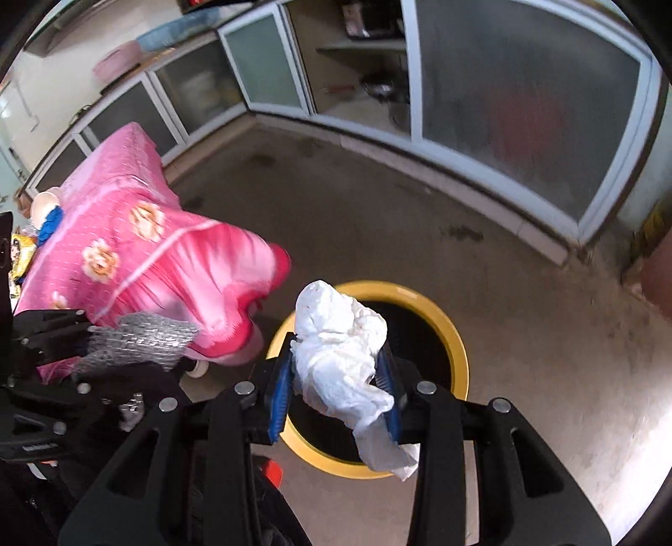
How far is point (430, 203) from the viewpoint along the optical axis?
2.604ft

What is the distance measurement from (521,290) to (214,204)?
1199 mm

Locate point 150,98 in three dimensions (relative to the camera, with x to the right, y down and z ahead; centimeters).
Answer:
(-98.2, -92.4, 86.2)

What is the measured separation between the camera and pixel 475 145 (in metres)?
0.578

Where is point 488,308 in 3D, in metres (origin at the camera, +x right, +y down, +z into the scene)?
(0.396, 0.091, 0.582)

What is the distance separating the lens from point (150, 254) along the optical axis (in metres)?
0.230

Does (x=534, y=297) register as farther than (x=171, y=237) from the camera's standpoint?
Yes

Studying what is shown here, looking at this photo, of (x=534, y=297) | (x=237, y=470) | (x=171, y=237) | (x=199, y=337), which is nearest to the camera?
(x=237, y=470)

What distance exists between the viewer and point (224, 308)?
35.4cm

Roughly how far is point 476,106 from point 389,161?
17.70 inches

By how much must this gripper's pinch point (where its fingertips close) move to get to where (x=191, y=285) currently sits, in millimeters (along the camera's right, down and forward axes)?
(-183, -21, 161)

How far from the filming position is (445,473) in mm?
42

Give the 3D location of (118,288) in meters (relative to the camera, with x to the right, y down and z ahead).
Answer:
(-0.248, 0.018, 0.216)

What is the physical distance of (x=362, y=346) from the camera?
0.098 meters

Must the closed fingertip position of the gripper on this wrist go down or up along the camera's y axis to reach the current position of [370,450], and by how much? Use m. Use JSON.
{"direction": "down", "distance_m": 0.028}

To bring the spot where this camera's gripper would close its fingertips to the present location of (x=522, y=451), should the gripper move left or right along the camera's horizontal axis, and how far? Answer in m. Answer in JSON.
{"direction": "right", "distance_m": 0.052}

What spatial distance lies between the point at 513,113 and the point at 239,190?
105.2 centimetres

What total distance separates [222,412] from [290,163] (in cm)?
114.3

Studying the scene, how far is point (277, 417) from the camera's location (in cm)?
7.3

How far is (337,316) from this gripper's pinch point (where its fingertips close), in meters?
0.026

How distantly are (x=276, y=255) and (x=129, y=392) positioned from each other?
32.5 cm

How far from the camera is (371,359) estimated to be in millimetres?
91

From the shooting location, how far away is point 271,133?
4.237 feet

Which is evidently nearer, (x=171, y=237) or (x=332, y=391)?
(x=332, y=391)

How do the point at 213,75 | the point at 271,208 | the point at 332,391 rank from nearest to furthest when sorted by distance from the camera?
1. the point at 332,391
2. the point at 271,208
3. the point at 213,75

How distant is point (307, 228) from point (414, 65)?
0.606 meters

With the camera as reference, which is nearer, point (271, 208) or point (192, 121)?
point (271, 208)
